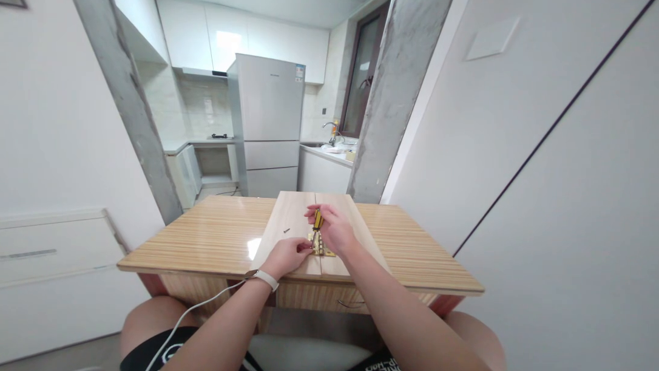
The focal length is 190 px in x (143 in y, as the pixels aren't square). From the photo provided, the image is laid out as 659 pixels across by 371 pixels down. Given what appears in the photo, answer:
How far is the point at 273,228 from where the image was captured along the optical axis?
58.0 cm

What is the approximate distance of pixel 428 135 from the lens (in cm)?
82.0

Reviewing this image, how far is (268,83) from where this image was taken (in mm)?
1425

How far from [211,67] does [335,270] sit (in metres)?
2.589

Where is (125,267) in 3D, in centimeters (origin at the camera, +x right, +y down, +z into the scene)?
(-51.6, 27.9, 39.2)

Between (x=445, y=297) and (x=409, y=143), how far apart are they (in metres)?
0.692

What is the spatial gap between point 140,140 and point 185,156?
5.006ft

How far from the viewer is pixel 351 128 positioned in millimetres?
2323

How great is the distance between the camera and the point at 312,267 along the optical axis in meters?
0.445

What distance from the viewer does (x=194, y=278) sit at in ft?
1.413

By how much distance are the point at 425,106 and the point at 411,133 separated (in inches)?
4.88

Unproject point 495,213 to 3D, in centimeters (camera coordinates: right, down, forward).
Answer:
(53.1, 12.4, 71.9)

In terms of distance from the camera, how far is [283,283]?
0.443 m

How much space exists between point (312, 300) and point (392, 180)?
0.722m

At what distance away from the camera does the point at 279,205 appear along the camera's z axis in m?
0.753

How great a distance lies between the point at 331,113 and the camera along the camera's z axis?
2358 millimetres

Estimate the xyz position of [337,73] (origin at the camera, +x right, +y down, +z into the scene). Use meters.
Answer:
(0.066, -1.595, 2.129)
